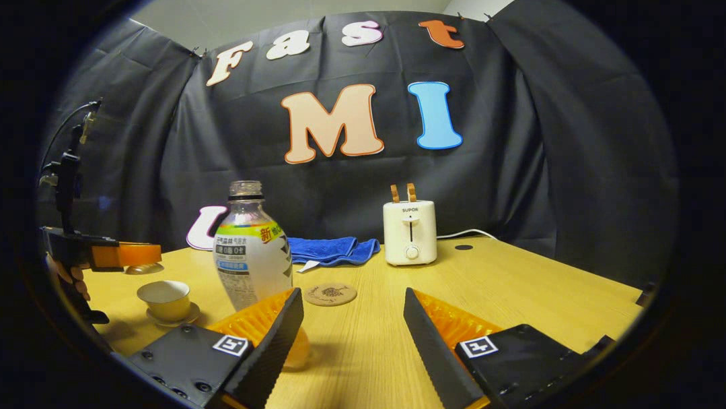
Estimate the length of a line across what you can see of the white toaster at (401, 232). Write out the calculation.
True size ≈ 12.2 cm
Edges: (383, 233), (435, 231)
Apparent size = √((435 - 383)² + (233 - 231)²) = 52 px
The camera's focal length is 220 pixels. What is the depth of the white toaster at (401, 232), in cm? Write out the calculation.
Distance = focal length · true size / apparent size = 220 · 12.2 / 52 = 51.6 cm
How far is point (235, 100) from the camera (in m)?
0.83
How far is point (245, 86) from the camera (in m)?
0.82
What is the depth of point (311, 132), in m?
0.77
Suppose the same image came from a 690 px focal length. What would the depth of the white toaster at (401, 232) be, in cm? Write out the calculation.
Distance = focal length · true size / apparent size = 690 · 12.2 / 52 = 161.9 cm
